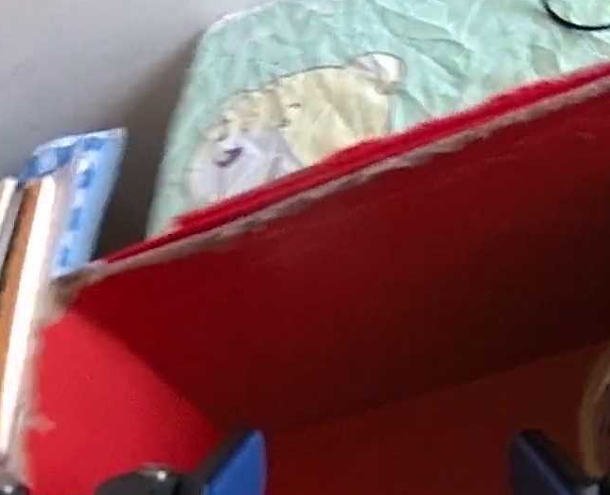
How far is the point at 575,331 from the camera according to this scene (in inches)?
9.57

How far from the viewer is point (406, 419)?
26.6cm

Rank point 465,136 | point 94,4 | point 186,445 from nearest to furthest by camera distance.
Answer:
point 465,136 < point 186,445 < point 94,4

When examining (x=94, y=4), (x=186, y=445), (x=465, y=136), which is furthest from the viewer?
(x=94, y=4)

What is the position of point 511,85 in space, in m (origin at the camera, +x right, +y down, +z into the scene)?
(0.115, -0.093, 0.372)

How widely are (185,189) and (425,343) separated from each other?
0.249m

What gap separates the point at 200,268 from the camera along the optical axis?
8.44 inches

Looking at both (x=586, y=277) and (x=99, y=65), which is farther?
(x=99, y=65)

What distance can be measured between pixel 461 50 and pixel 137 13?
30.1 cm

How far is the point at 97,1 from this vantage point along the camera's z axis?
55.8 centimetres

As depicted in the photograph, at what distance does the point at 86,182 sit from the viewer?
541 millimetres

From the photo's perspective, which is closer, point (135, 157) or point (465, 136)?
point (465, 136)

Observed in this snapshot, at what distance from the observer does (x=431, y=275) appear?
220 mm

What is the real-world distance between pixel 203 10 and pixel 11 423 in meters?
0.368

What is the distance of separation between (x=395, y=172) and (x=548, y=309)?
0.086 m

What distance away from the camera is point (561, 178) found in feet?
0.634

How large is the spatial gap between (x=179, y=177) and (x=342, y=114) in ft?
0.389

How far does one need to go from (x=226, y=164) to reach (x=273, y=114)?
48 millimetres

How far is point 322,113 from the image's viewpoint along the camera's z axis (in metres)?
0.433

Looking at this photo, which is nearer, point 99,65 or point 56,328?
point 56,328

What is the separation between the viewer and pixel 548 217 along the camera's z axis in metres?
0.203

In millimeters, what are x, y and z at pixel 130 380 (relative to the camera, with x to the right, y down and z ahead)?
(-62, 46, 235)

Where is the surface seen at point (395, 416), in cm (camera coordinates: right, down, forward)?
(3.5, 6.7, 26.9)
